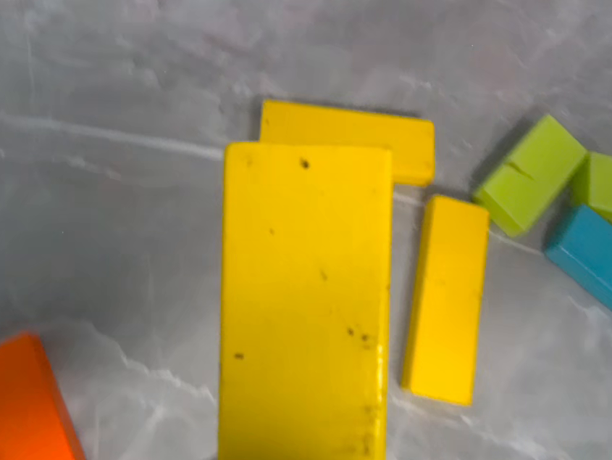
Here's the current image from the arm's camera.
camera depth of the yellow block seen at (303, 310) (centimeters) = 8.0
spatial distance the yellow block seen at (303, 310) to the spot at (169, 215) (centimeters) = 17.5
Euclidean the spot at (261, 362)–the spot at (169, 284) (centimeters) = 16.3
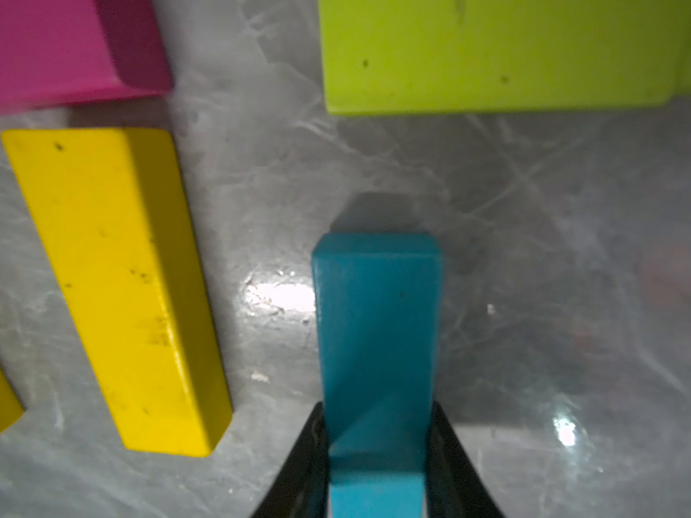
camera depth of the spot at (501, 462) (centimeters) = 9.7
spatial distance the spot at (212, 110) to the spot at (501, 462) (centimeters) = 13.3
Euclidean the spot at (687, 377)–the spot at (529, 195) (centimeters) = 7.0
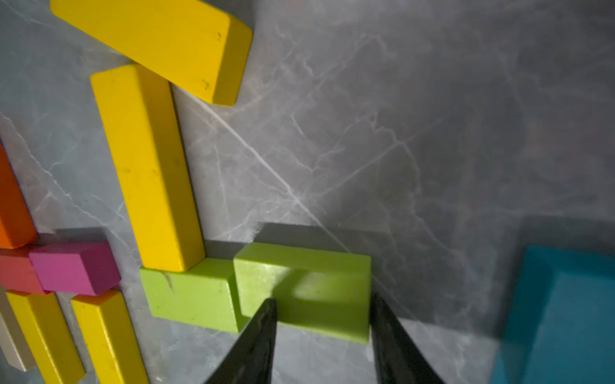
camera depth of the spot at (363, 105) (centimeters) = 8.0
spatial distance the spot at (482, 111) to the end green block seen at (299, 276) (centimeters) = 8.4
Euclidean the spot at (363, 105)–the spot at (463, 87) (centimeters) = 3.2
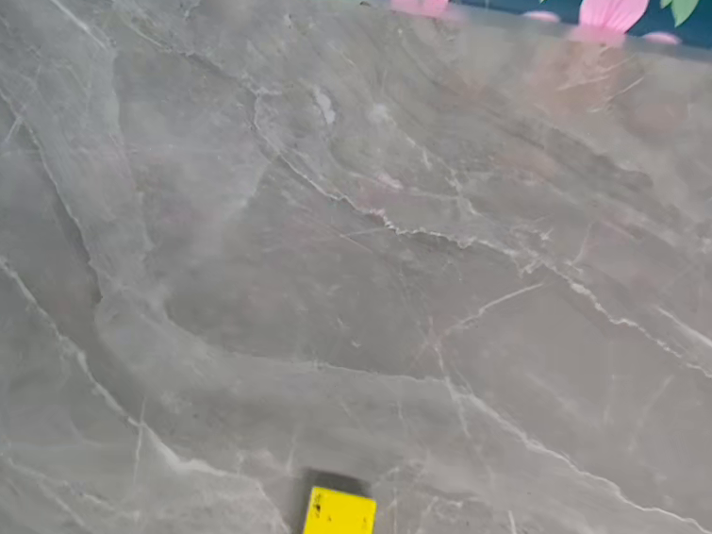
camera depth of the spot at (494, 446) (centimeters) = 29.4
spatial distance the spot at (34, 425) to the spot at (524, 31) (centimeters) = 36.4
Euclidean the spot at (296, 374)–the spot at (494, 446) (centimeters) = 10.1
